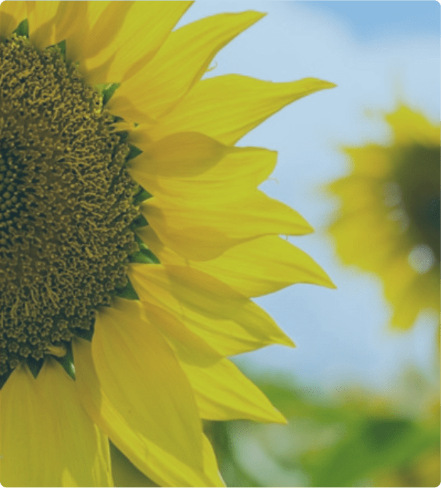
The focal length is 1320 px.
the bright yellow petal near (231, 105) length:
0.075 metres
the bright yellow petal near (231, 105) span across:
0.025 metres
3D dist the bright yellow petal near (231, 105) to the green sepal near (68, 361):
0.128 metres
